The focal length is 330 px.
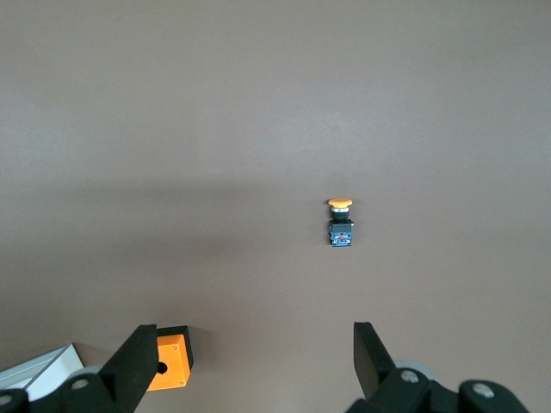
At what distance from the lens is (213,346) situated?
606 millimetres

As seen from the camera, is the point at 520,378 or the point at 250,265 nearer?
the point at 250,265

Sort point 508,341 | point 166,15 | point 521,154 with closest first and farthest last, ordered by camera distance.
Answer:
point 166,15 < point 521,154 < point 508,341

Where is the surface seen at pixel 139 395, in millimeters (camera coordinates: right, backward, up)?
(-54, -129, -73)

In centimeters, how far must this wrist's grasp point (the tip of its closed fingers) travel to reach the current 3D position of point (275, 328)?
46.6

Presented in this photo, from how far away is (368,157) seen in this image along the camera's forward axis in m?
0.559

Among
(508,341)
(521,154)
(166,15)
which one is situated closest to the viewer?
(166,15)

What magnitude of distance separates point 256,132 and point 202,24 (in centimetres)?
18.7

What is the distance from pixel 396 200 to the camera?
0.570m

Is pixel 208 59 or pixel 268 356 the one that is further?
pixel 268 356

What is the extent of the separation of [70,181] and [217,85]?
297mm

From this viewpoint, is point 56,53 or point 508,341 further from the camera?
point 508,341

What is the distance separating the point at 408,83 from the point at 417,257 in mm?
296

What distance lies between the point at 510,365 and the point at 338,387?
1.071 ft

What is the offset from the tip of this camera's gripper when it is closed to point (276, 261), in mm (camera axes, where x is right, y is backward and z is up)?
(10, -420, -35)

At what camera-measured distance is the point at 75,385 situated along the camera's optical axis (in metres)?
0.101

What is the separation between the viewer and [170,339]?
558 millimetres

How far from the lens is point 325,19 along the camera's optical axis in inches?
20.66

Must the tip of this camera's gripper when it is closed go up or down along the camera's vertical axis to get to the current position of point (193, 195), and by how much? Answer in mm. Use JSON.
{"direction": "up", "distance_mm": 80}

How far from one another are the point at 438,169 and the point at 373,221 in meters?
0.140

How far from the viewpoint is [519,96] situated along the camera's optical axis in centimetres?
54.7

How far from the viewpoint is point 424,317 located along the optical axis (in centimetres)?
60.3

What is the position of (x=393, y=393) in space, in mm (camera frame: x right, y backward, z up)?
(34, -96, -54)

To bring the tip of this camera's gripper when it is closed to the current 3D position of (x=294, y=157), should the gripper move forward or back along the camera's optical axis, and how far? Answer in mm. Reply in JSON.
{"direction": "forward", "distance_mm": 393}

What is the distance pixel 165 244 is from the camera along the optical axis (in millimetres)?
577

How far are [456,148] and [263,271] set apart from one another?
39.0 cm

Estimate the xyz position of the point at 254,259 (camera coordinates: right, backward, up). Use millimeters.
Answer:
(-40, -582, -90)
